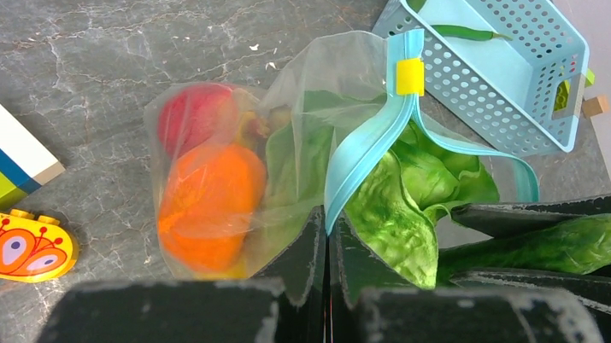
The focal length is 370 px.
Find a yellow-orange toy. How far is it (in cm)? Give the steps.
Pixel: (22, 249)
Endpoints: (22, 211), (22, 281)
Size in pixels = 281 - 211 = 70 px
Physical size ~ 4.6 cm
Depth = focal length * physical size / size in pixels = 370 * 4.6 / 70 = 24.3 cm
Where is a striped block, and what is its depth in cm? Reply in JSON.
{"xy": [12, 165], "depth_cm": 24.6}
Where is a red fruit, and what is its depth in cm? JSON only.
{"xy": [201, 113], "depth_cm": 32.1}
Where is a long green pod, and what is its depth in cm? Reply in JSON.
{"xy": [457, 31], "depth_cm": 51.8}
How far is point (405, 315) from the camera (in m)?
0.03
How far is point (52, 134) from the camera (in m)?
0.29
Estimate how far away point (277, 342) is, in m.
0.04
